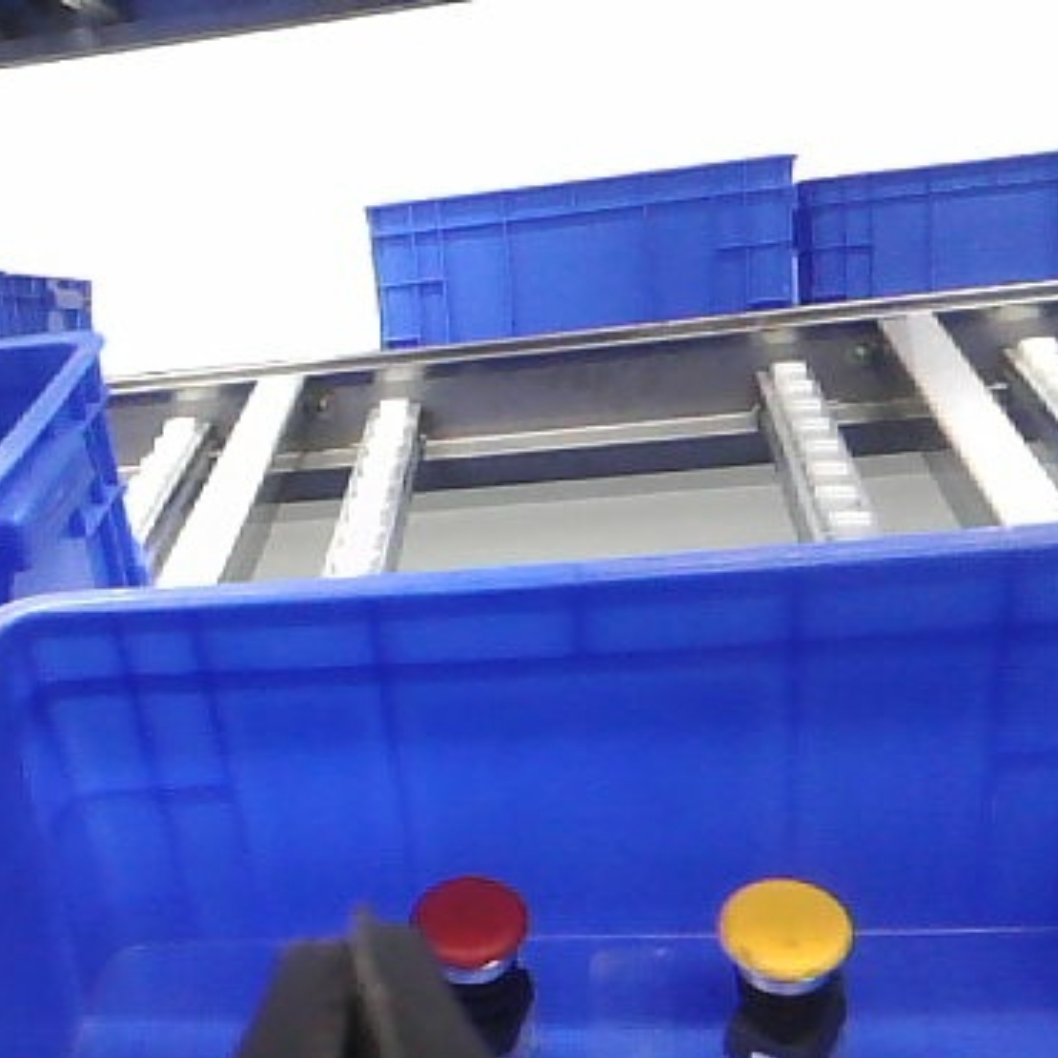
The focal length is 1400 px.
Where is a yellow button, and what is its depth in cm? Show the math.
Location: (784, 930)
Opposite edges: (719, 933), (853, 933)
Size in pixels = 853 - 719 = 134 px
Real size ≈ 3.9 cm
Distance = focal length × real size / size in pixels = 1400 × 3.9 / 134 = 40.7 cm
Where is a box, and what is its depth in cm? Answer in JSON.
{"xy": [621, 616], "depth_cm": 47.2}
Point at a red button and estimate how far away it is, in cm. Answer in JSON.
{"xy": [467, 925], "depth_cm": 45.6}
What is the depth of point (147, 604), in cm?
49.7
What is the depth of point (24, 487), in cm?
66.1
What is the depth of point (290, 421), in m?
1.09
